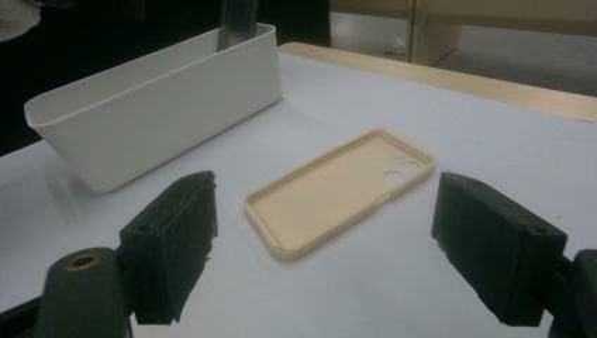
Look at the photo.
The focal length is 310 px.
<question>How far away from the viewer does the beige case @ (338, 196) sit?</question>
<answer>11 inches, roughly.</answer>
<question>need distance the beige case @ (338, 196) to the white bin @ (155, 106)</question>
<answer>It's about 8 inches.</answer>
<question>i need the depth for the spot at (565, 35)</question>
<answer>Around 77 inches.</answer>
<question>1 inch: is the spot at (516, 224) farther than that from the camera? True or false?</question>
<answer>true</answer>
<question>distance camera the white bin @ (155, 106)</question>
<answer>12 inches, roughly.</answer>
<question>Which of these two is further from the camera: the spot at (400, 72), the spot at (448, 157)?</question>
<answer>The spot at (400, 72) is the more distant one.</answer>
